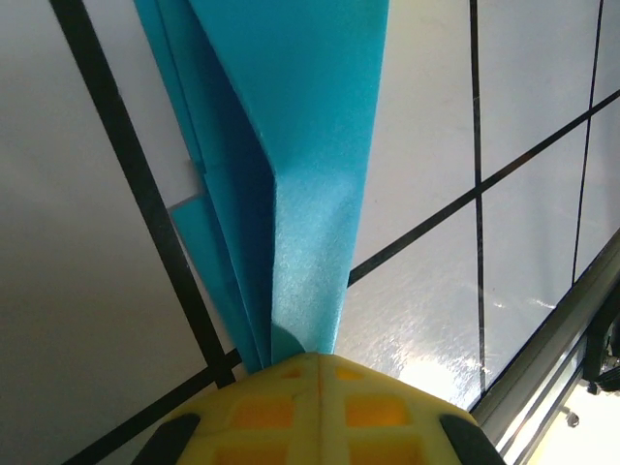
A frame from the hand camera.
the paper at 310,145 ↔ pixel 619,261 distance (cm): 31.0
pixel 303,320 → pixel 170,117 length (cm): 4.9
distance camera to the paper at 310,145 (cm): 7.0
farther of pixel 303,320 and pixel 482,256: pixel 482,256
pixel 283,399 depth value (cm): 7.1
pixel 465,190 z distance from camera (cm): 12.4
